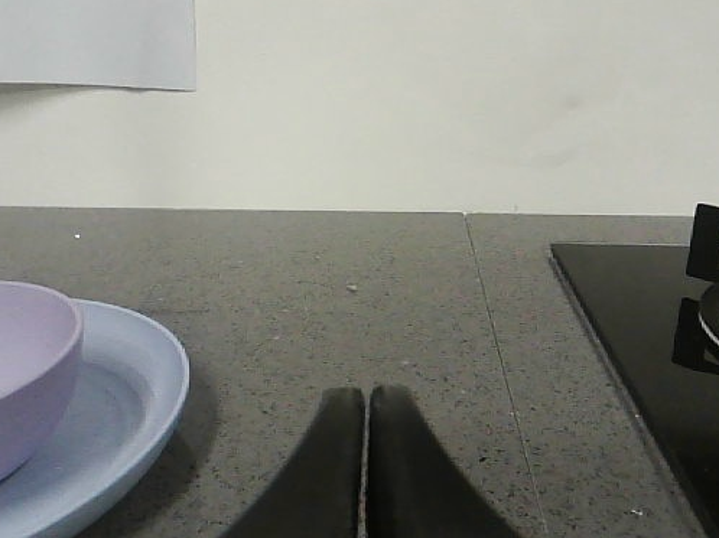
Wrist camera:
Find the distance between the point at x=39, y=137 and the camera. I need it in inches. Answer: 26.2 in
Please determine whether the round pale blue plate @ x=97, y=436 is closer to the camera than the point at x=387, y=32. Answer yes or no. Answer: Yes
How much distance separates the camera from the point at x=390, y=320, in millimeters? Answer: 445 mm
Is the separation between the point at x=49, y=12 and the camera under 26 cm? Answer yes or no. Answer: No
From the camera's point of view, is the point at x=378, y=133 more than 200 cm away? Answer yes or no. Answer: No
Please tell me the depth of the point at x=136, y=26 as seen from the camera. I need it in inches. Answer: 24.6 in
